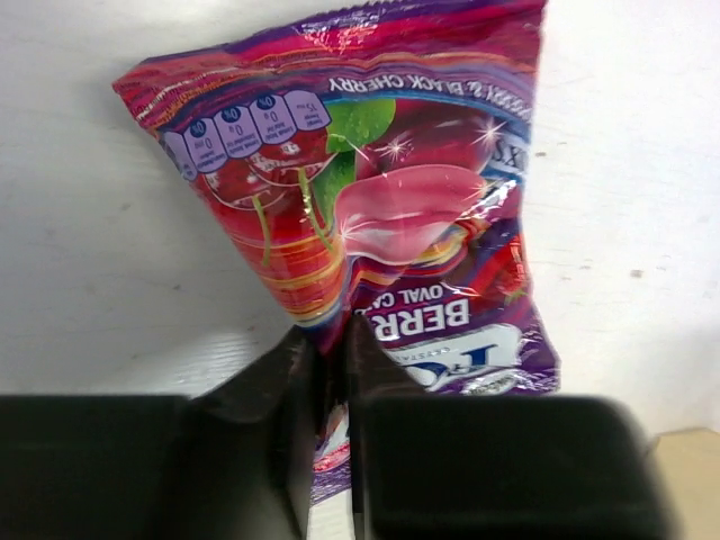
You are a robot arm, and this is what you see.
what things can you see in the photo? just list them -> a candy bag, dark gripper fingers, a white surface, something tan in the corner
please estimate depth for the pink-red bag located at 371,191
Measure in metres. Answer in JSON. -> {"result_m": 0.114}
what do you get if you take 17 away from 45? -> 28
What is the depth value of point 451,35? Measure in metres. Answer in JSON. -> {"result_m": 0.123}
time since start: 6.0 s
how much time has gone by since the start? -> it has been 6.0 s since the start.
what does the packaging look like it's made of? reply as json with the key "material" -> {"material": "plastic film"}
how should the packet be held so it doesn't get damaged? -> grip it gently but firmly so the thin wrapper doesn't tear and the contents don't get crushed.
